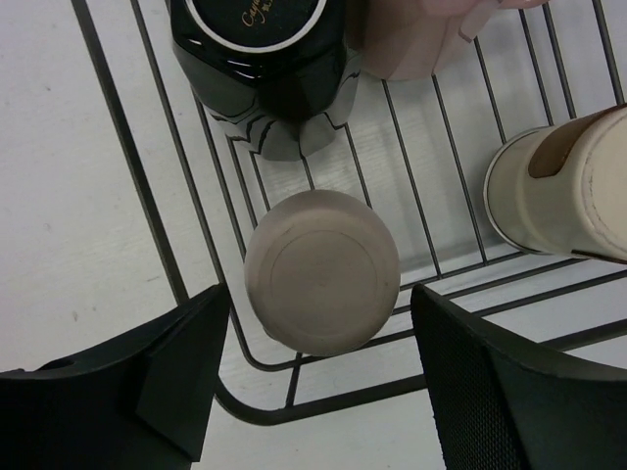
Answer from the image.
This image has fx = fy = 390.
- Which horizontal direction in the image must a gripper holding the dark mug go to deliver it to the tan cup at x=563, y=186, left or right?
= right
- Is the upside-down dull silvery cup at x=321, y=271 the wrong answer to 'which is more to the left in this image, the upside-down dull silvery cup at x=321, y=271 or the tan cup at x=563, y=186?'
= no
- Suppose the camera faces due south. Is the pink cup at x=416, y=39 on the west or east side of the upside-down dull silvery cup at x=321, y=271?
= west
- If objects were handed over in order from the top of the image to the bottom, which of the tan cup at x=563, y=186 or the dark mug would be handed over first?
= the dark mug
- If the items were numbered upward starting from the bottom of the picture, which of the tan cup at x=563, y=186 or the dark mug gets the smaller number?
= the tan cup
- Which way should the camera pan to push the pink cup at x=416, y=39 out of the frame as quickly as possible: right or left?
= left
